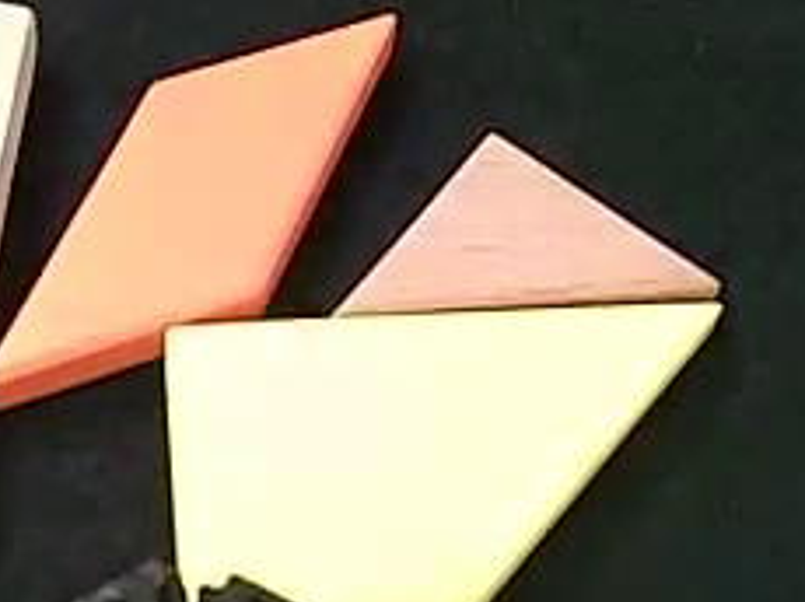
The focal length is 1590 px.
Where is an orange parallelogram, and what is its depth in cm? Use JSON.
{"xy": [201, 204], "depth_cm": 19.4}
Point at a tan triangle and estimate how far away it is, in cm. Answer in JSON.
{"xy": [530, 246], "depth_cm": 19.9}
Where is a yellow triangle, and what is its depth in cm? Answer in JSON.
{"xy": [376, 446], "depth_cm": 18.8}
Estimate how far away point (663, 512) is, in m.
0.19
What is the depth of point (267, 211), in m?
0.20
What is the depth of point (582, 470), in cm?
18.8
